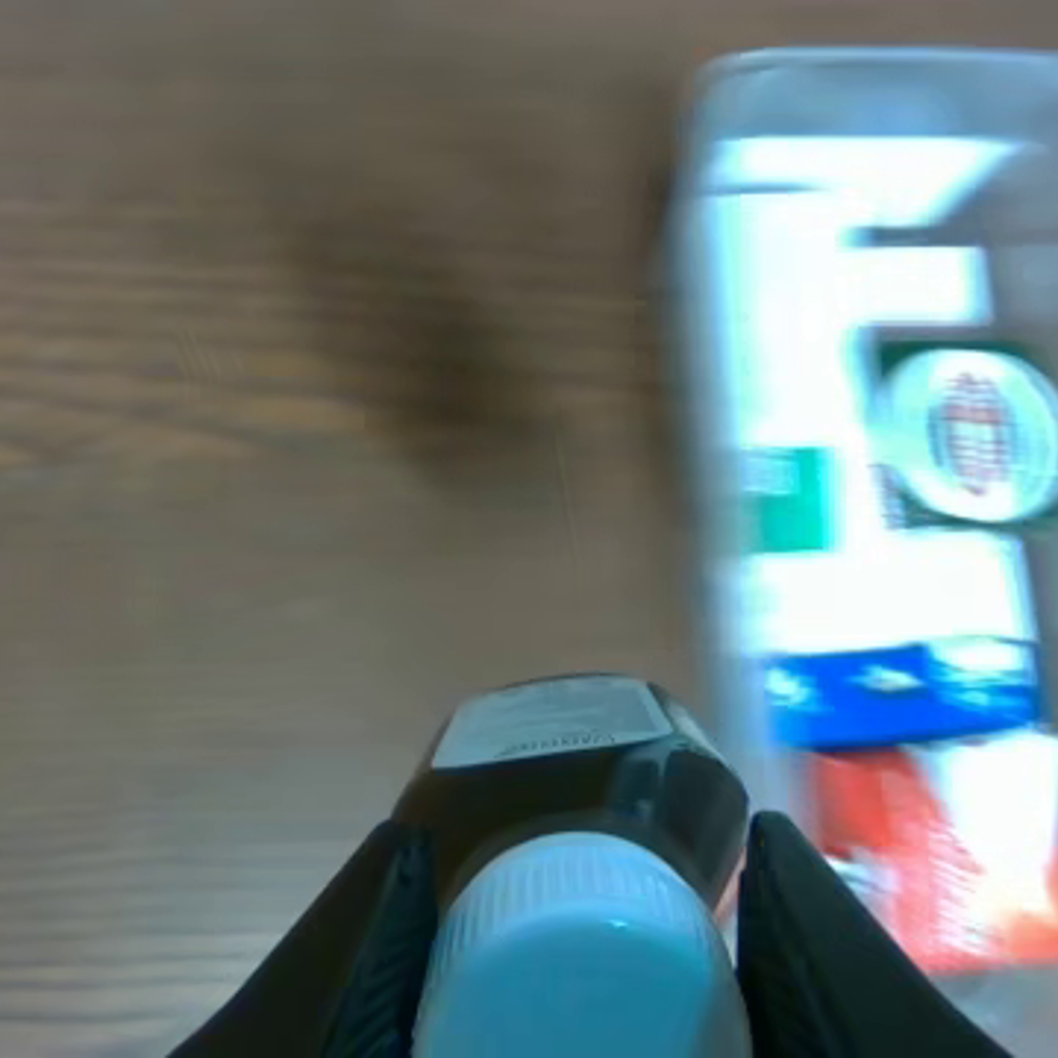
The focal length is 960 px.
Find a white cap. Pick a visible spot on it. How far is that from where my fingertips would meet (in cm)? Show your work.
Where the fingertips would meet: pixel (550, 868), depth ≈ 9.5 cm
White cap: pixel (583, 968), depth ≈ 7.4 cm
Ahead = object depth − fingertip depth = 7.4 − 9.5 = -2.1 cm
Right of the fingertips ≈ 0.3 cm
Down from the fingertips ≈ 0.0 cm
Distance = √(ahead² + right² + down²) = √((-2.1)² + 0.3² + 0.0²) = 2.1 cm
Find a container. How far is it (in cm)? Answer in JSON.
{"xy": [974, 577], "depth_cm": 31.8}
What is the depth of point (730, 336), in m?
0.296
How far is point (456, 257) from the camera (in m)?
0.354
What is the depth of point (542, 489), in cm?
34.4
